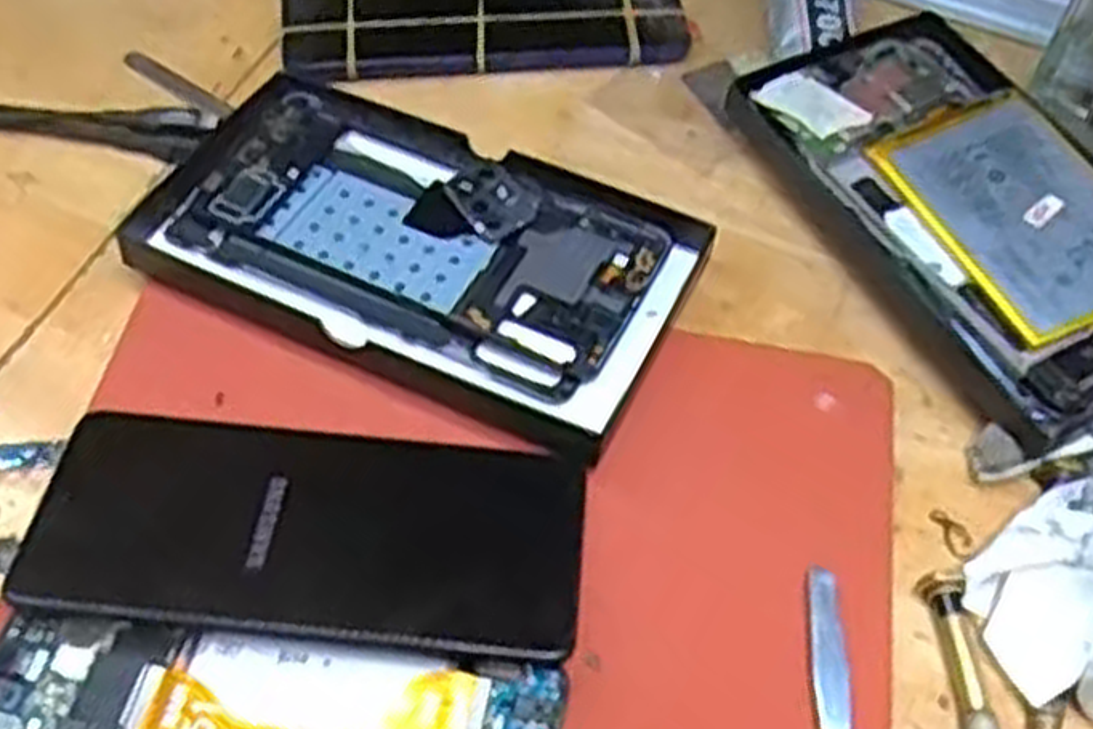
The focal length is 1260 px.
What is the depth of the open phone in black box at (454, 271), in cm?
42.7
